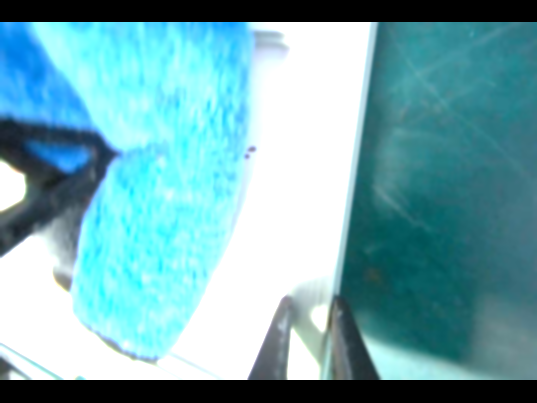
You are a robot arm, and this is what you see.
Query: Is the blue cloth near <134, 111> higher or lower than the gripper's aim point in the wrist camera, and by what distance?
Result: up: 2.9in
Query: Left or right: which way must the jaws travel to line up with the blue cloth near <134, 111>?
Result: left
